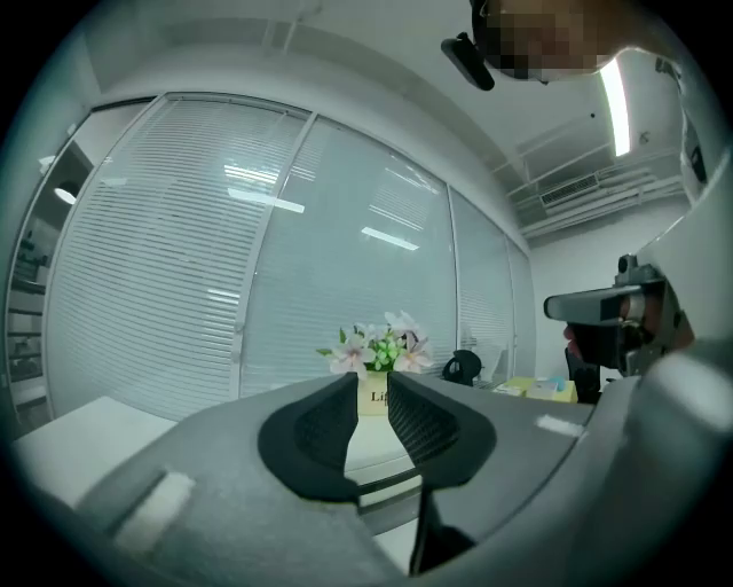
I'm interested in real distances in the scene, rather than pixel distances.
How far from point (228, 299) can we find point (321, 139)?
2.980 ft

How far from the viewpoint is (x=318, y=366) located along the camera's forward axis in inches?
22.91

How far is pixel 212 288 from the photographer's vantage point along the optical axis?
0.461 meters

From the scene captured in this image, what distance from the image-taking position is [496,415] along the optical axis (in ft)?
0.162

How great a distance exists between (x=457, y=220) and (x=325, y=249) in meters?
1.056

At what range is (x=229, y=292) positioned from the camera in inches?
19.15

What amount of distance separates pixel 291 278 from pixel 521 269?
262.9 centimetres

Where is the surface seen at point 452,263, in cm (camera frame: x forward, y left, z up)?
(104.2, -55.0, 17.4)

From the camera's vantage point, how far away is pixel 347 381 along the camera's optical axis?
0.096 meters

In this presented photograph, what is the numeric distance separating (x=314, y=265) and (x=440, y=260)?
28.80 inches

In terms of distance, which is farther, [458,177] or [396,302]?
[458,177]

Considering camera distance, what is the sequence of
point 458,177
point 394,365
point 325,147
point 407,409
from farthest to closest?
1. point 458,177
2. point 325,147
3. point 394,365
4. point 407,409

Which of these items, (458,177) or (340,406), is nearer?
(340,406)

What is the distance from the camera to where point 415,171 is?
1.054 m

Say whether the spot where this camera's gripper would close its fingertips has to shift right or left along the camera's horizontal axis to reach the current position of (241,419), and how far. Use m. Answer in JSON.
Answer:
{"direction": "left", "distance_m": 0.058}

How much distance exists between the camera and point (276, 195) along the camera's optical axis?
600mm

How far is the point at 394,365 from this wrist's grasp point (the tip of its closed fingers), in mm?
140

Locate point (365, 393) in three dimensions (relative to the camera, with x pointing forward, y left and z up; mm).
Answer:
(264, 3, -174)

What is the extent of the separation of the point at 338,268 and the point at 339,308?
0.522 ft

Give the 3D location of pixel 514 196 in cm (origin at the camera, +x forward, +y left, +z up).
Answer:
(203.1, -231.5, 147.3)

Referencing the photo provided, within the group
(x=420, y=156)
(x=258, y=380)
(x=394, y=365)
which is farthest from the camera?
(x=420, y=156)

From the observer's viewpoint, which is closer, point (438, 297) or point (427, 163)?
point (438, 297)

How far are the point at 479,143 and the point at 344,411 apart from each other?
2.894m

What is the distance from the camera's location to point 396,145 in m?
1.017

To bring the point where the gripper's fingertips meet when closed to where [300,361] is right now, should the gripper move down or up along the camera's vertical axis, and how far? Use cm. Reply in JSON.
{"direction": "down", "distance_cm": 19.7}

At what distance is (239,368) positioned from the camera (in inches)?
18.14

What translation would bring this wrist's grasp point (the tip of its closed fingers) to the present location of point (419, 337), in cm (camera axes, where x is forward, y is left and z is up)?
(13.8, -7.0, -1.8)
